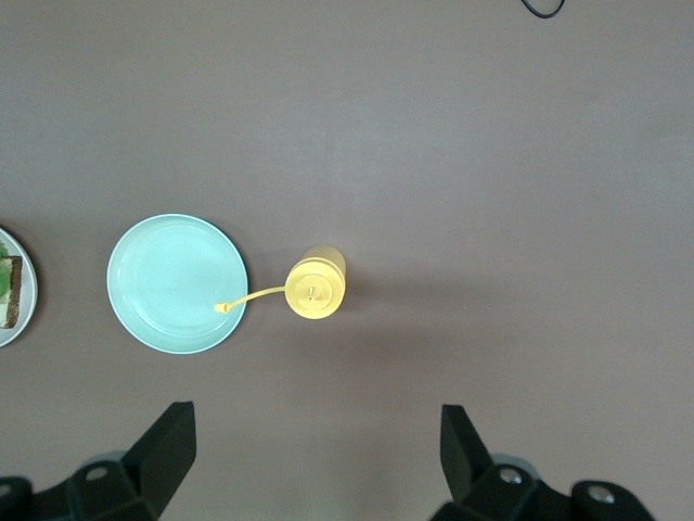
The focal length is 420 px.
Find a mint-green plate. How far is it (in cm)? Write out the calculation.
Position in the image: (175, 266)
Edge pixels: (107, 283), (247, 283)
Apparent span = 247 − 107 = 140 px
True span ≈ 19.6 cm
Depth = focal length × true span ÷ apparent span = 420 × 19.6 ÷ 140 = 58.8 cm
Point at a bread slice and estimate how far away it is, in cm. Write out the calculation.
Position in the image: (11, 299)
Edge pixels: (10, 256), (10, 328)
Apparent span = 328 − 256 = 72 px
True span ≈ 10.6 cm
Depth = focal length × true span ÷ apparent span = 420 × 10.6 ÷ 72 = 61.8 cm
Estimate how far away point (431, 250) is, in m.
0.591
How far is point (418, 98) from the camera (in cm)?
56.3
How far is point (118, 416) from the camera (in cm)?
64.0
